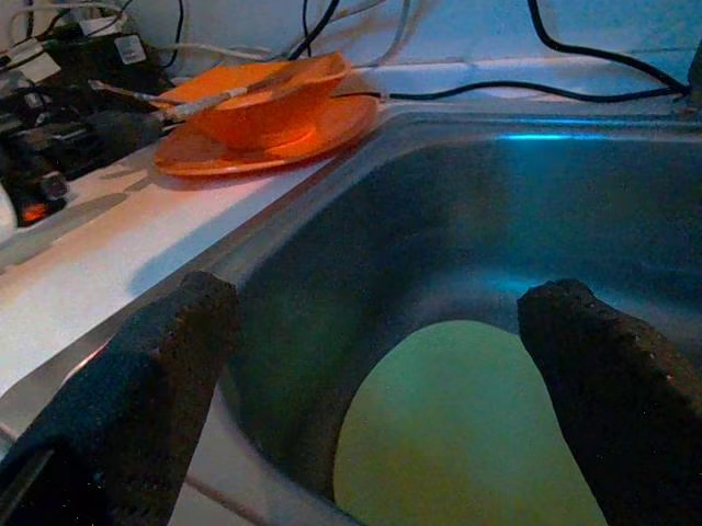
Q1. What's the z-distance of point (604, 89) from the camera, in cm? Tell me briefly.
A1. The distance from the camera to point (604, 89) is 39.1 cm.

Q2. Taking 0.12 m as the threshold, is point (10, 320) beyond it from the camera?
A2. yes

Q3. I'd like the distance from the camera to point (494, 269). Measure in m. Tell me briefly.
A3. Looking through the camera, point (494, 269) is about 0.416 m away.

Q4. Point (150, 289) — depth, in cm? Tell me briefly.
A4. Seen from the camera, point (150, 289) lies at a depth of 23.7 cm.

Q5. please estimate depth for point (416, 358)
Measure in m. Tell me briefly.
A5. Point (416, 358) lies at roughly 0.368 m from the camera.

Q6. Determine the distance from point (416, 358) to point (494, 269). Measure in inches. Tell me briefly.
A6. Taking depth into account, point (416, 358) and point (494, 269) are 4.7 in apart.

